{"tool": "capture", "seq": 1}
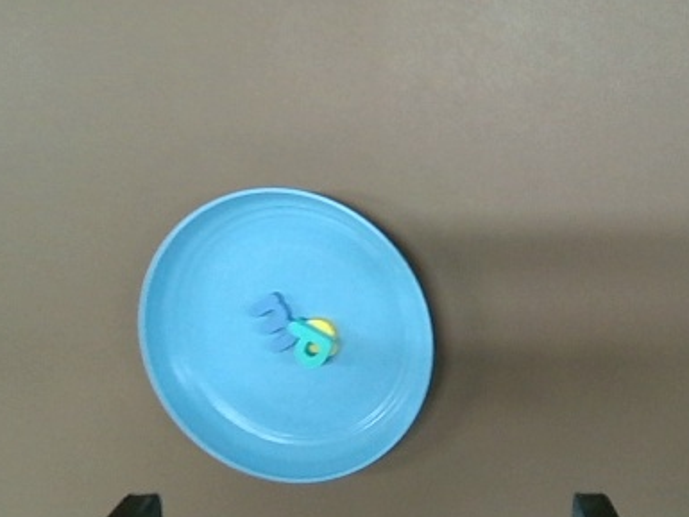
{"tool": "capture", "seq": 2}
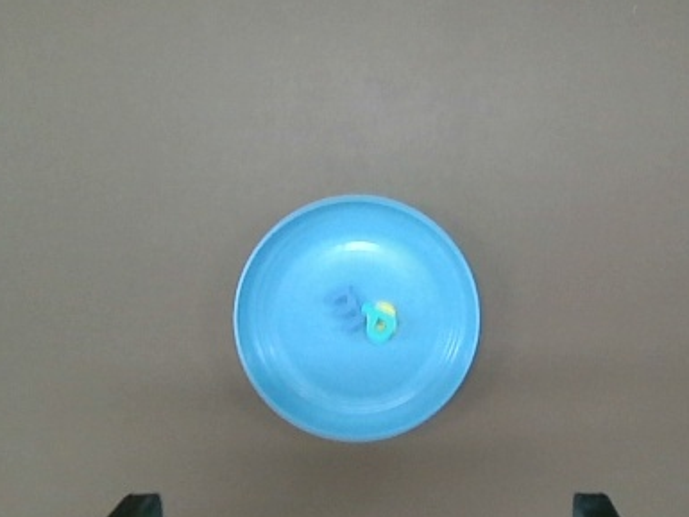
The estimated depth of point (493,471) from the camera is 584 millimetres.
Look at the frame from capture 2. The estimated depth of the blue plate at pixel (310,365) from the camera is 580 millimetres.
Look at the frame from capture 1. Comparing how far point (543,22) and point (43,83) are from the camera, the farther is point (43,83).
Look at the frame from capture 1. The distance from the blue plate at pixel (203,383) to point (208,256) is 89 millimetres.
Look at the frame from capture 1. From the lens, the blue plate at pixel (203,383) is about 487 millimetres away.
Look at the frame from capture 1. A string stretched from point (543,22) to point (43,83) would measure 333 millimetres.
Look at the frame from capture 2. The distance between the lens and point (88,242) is 594 millimetres.
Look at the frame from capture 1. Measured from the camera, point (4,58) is 491 millimetres away.
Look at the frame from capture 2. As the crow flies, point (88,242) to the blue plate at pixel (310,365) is 209 millimetres.
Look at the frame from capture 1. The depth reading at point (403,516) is 482 millimetres.
